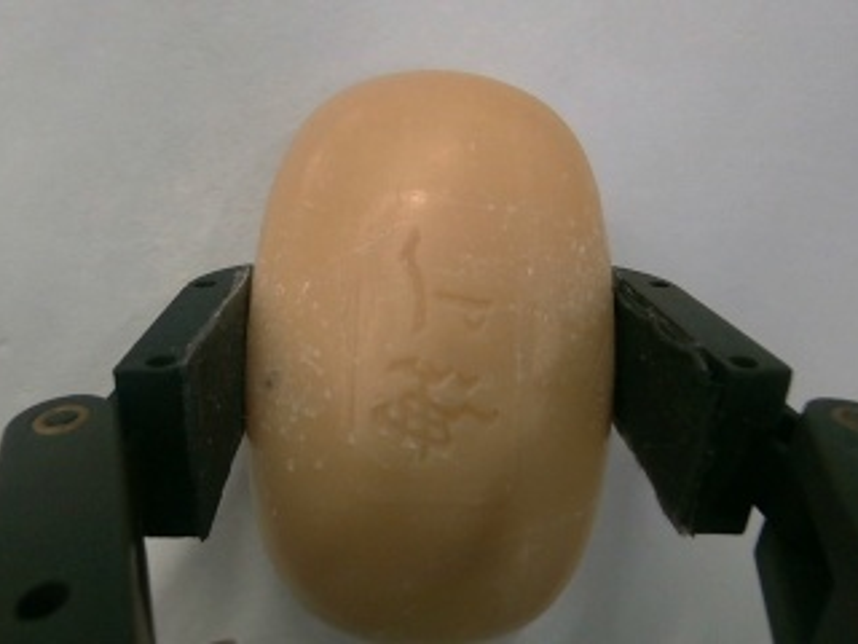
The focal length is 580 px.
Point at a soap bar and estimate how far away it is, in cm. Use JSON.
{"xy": [430, 334], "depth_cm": 7.9}
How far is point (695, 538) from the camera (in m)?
0.110
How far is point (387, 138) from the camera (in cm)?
8.8
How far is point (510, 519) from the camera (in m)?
0.081
